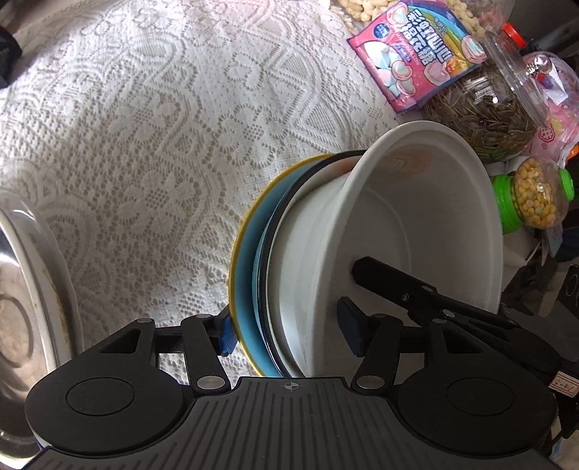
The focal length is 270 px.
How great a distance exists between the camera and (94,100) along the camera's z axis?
0.558 ft

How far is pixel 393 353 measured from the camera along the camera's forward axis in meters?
0.072

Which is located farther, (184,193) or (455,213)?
(184,193)

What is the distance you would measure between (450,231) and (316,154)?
132 mm

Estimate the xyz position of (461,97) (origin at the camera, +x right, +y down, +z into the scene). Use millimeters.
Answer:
(182, -151, 217)

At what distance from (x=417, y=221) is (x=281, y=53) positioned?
22.1 cm

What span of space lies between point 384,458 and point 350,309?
84mm

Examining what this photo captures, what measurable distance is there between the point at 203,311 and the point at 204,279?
23mm

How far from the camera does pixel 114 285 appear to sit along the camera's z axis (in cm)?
16.1

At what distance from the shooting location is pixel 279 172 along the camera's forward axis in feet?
0.697

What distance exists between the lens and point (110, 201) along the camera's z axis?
167 millimetres

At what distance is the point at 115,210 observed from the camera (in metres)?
0.168

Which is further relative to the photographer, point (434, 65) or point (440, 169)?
point (434, 65)

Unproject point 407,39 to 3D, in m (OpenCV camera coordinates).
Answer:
(0.133, -0.227, 0.225)

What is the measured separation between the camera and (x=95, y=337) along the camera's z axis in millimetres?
149

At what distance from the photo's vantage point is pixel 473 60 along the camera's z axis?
0.588 feet

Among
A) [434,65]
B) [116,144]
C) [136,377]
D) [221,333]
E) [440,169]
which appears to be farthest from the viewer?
[434,65]
